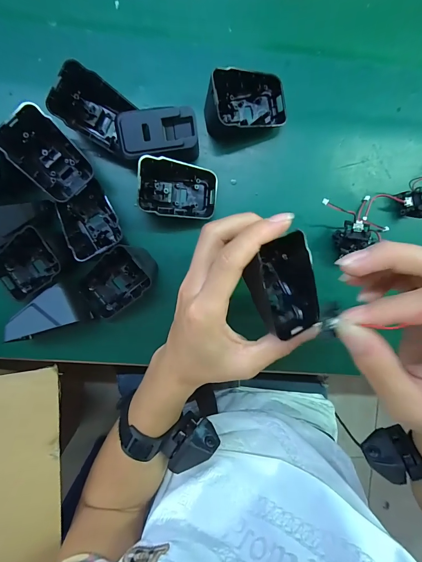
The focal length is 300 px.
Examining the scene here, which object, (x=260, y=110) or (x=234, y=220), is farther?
(x=260, y=110)

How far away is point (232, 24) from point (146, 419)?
366mm

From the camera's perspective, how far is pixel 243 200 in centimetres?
28.0

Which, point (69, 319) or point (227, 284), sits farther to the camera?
point (69, 319)

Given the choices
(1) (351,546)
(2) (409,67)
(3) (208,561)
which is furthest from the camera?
(2) (409,67)

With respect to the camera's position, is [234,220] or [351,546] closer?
[234,220]

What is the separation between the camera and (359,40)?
279mm

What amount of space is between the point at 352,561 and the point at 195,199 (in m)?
0.306

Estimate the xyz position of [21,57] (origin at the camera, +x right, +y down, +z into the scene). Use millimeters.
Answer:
(-165, -195, 259)

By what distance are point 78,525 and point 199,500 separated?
124 mm

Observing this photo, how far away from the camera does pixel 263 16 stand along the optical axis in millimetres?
275

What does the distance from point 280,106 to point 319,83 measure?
2.23 inches

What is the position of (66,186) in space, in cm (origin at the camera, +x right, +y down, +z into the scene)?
(-12.3, -8.1, 25.4)

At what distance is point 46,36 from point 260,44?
0.191m

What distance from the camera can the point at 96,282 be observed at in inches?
11.02

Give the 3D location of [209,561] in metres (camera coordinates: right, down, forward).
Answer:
(-0.001, 0.228, 0.242)

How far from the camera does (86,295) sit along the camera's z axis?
272 mm

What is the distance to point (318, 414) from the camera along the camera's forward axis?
1.381ft

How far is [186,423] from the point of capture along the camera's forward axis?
299mm

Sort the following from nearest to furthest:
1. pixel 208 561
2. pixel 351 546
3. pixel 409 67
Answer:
pixel 351 546 < pixel 208 561 < pixel 409 67

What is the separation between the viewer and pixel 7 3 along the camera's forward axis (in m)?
0.259

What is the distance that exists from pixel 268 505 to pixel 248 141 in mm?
342

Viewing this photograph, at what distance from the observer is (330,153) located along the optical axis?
28.6cm
